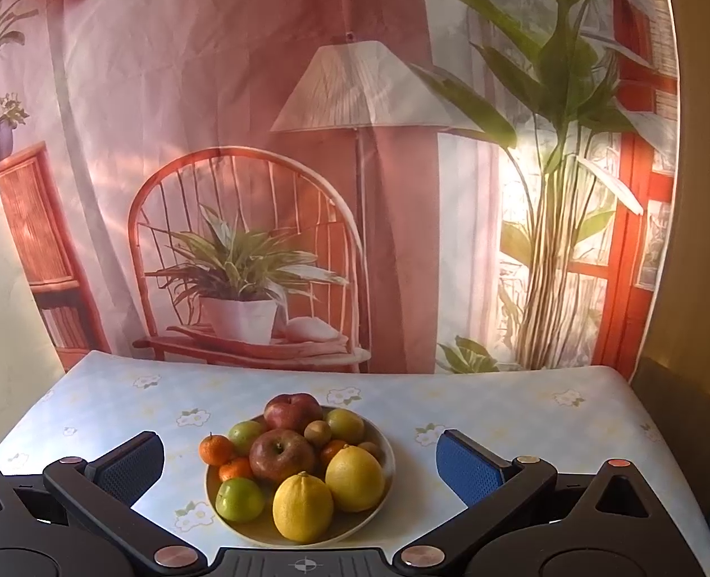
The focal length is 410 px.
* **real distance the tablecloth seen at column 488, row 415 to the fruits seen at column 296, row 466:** 254 mm
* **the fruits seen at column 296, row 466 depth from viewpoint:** 368 mm
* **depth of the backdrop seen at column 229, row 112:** 546 mm
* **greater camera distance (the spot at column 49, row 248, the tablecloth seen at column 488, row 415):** the spot at column 49, row 248
